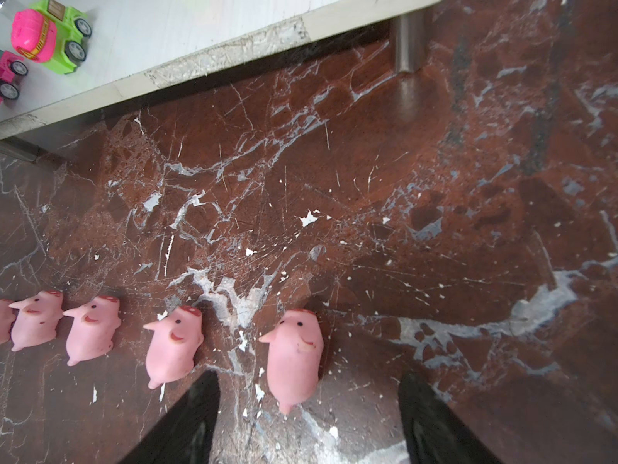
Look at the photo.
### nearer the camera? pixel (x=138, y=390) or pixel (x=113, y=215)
Pixel (x=138, y=390)

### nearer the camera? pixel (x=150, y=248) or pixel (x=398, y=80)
Pixel (x=398, y=80)

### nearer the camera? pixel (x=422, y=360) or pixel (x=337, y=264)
Pixel (x=422, y=360)

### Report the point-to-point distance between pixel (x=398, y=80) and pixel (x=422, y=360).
Around 6.6 inches

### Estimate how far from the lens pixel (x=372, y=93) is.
Around 7.4 inches

